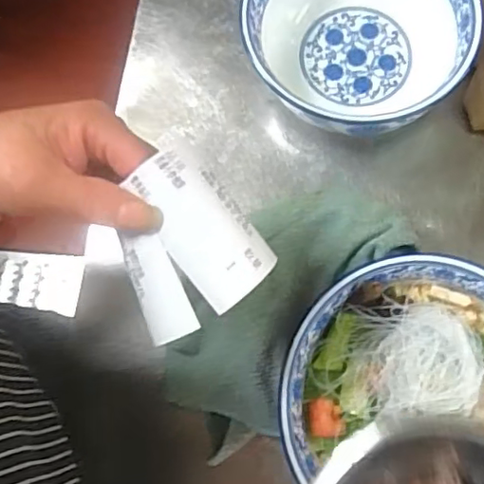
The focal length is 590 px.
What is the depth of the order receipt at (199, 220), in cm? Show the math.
Opposite edges: (143, 161), (252, 290)
Actual size: about 8.1 cm
Size in the image = sqrt((252 - 143)^2 + (290 - 161)^2) = 169 px
Distance from the camera = focal length * actual size / size in the image = 590 * 8.1 / 169 = 28.3 cm
